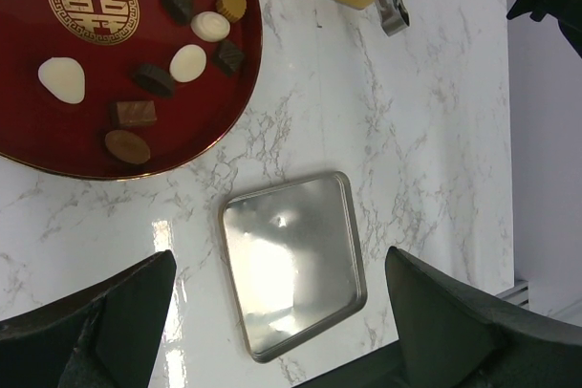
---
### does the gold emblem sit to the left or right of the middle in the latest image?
left

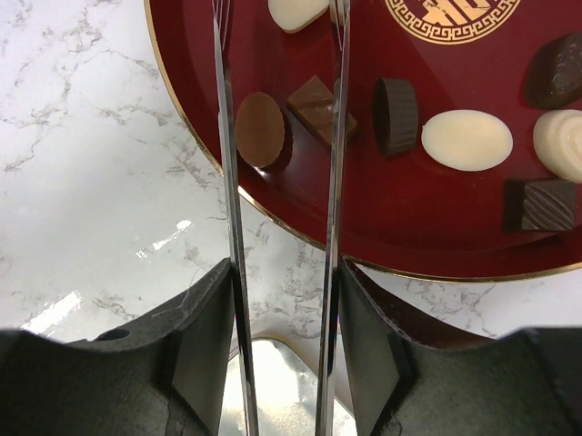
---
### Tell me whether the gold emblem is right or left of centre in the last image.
right

